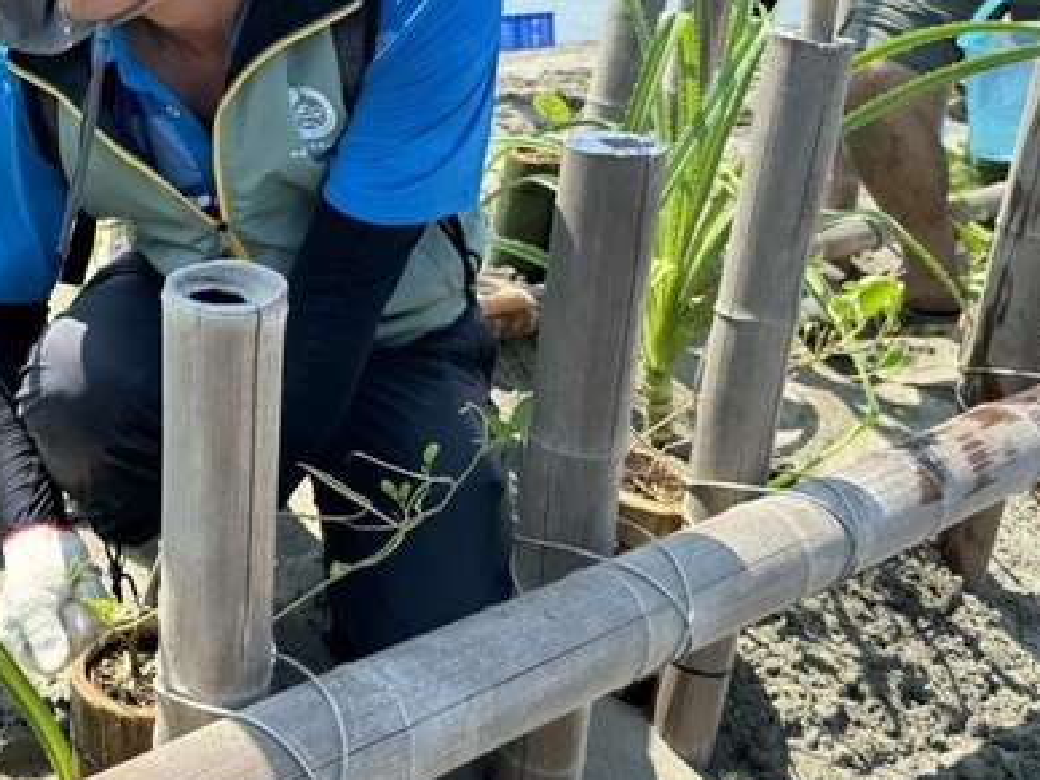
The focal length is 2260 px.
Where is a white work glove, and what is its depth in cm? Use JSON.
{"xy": [46, 596], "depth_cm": 160.7}
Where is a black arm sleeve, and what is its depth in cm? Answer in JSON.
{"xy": [333, 325], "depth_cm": 168.4}
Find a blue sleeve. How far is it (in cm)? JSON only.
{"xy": [427, 79], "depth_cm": 166.9}
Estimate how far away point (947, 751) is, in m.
1.979
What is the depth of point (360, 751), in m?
1.417
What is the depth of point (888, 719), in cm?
199.3
